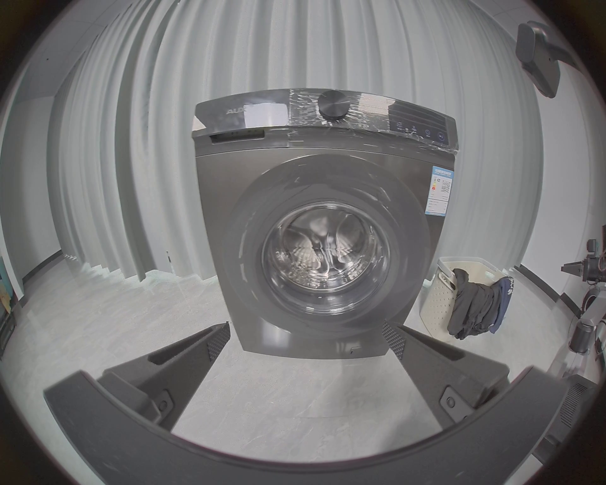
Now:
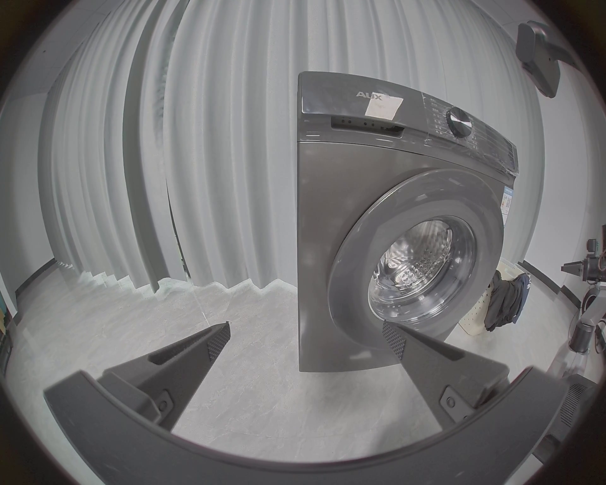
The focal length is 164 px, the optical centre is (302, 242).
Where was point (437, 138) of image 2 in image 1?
[303, 127]
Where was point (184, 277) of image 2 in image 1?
[169, 268]
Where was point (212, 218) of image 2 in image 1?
[189, 216]
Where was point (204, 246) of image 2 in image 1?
[184, 240]
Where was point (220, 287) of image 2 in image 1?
[198, 278]
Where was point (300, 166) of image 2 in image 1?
[196, 175]
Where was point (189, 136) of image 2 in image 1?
[170, 146]
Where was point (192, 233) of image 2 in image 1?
[174, 229]
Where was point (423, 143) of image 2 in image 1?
[287, 137]
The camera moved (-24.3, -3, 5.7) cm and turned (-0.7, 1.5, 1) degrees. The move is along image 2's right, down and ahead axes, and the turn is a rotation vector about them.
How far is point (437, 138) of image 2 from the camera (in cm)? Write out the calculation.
Same point in image 1: (303, 127)
Lens distortion: too large to triangulate
Depth ~ 20.4 cm
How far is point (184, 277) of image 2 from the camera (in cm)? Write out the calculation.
Same point in image 1: (169, 268)
Lens distortion: too large to triangulate
Depth ~ 95.7 cm
